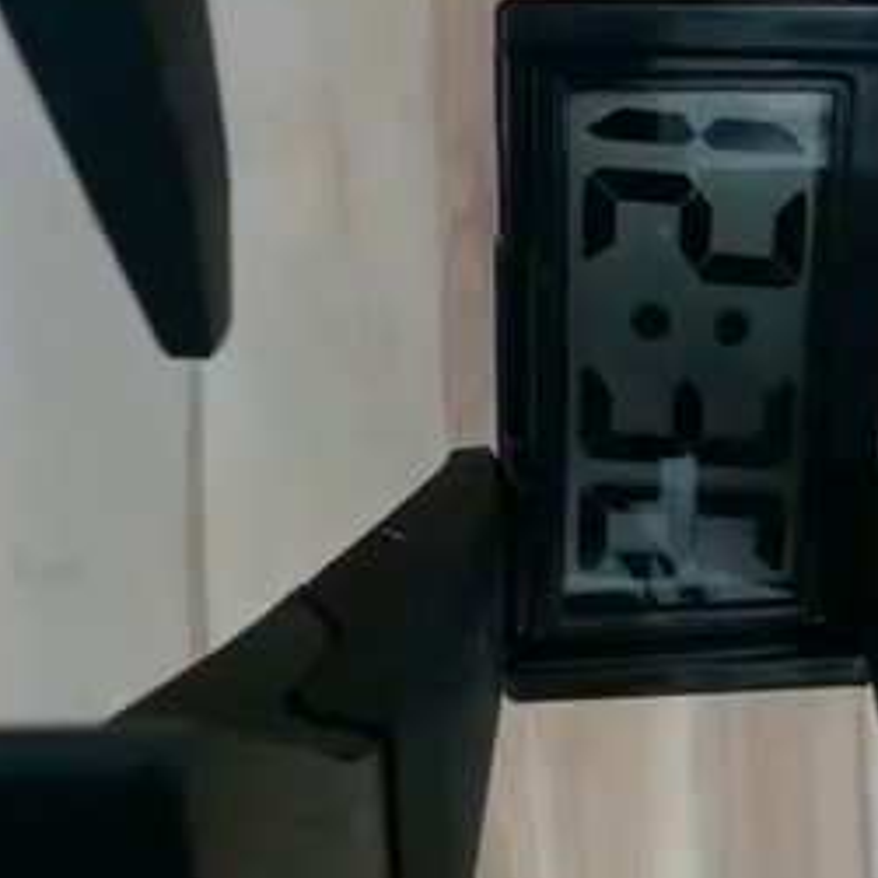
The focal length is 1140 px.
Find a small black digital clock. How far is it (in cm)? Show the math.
Pixel: (701, 117)
Edge pixels: (701, 661), (710, 0)
Span in the image = sqrt((710 - 701)^2 + (661 - 0)^2) = 661 px
Physical span ≈ 5.8 cm
Distance from the camera = focal length * physical span / span in the image = 1140 * 5.8 / 661 = 10.0 cm
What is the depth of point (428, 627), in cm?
7.1
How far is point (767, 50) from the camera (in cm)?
9.3
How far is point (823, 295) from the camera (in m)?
0.10
